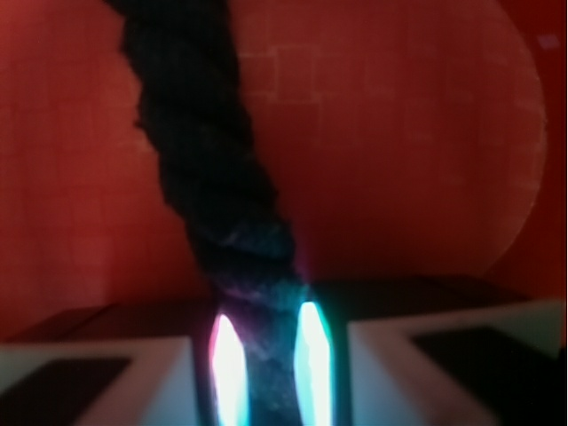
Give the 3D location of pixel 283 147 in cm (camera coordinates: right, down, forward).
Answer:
(0.3, -1.4, 6.0)

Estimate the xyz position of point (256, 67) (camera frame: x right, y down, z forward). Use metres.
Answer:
(-0.002, -0.029, 0.056)

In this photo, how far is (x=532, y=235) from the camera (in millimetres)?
63

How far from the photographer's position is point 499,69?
56 millimetres

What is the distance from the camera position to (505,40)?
0.054 meters

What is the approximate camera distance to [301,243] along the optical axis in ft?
0.212

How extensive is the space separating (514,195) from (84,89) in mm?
96

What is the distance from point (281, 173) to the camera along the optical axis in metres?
0.061

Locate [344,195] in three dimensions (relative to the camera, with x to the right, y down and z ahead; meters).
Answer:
(0.016, -0.005, 0.062)

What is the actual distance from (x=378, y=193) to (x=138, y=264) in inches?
2.19

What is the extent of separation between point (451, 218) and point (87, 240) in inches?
3.22

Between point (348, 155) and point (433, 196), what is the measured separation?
0.069ft

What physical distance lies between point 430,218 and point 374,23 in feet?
0.137

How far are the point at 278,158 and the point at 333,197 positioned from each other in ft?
0.047

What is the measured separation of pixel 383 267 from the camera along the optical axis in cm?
6.6

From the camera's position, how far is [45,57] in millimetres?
55

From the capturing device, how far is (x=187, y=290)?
6.7cm

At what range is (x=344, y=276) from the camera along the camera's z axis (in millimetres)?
67
